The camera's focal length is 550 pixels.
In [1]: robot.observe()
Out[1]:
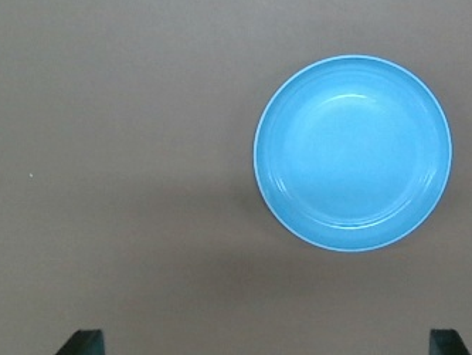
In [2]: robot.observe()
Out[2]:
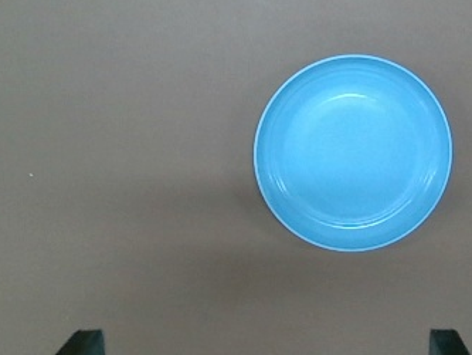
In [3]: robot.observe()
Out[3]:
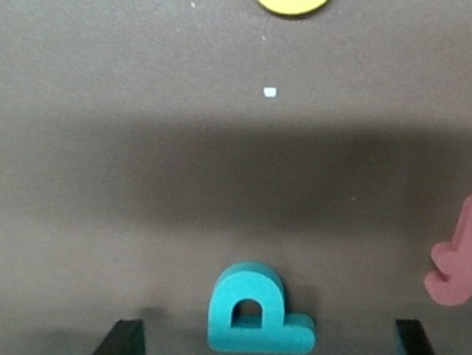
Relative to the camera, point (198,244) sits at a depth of 16.4 cm.
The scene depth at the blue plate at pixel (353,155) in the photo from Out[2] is 55.2 cm.
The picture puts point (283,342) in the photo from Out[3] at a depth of 16.4 cm.
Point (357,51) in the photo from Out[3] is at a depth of 14.9 cm.
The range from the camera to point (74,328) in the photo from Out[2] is 62.4 cm.
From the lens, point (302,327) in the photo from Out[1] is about 60.2 cm away.
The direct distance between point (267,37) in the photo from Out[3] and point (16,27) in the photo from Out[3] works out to 6.6 cm.
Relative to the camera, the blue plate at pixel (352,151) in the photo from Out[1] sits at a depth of 55.2 cm.
